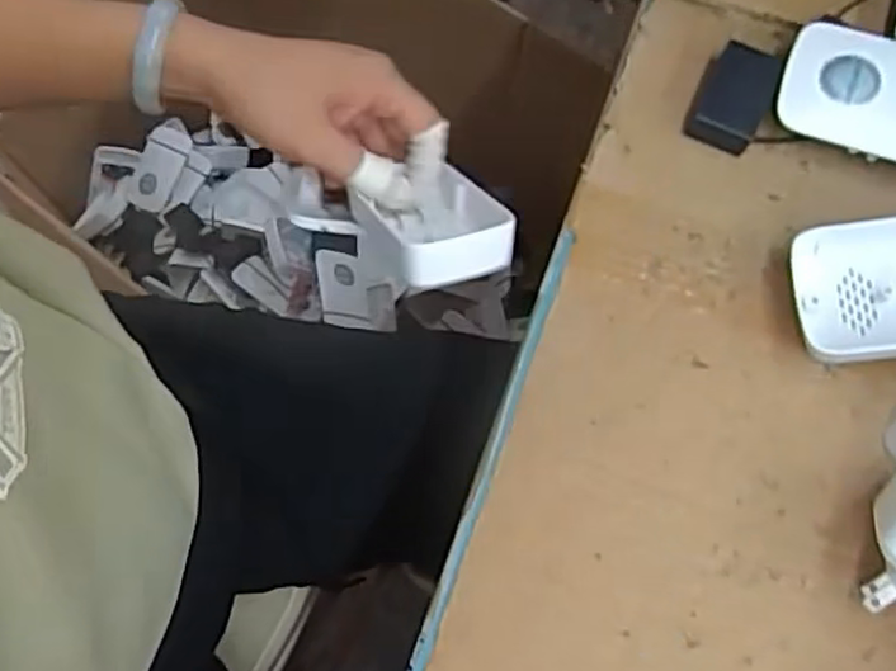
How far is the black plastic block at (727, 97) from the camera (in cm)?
40.8
